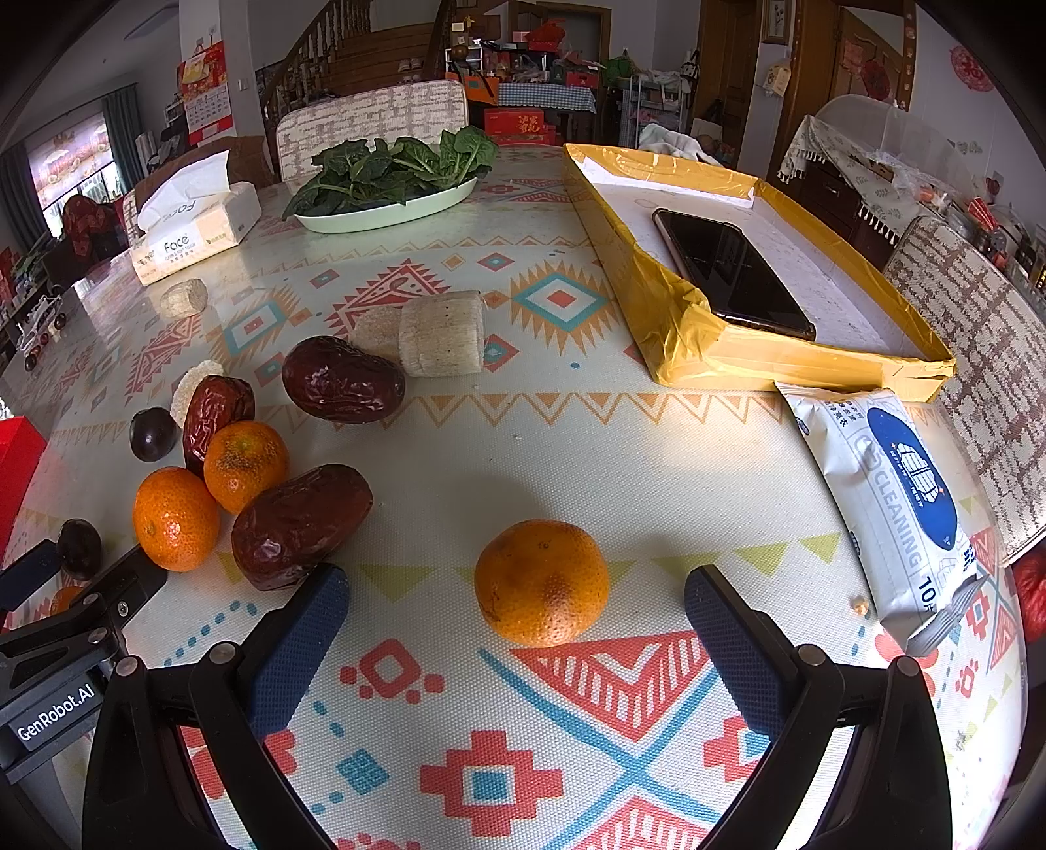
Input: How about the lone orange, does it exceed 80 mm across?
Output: No.
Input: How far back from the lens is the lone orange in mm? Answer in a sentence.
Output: The lone orange sits about 86 mm away.
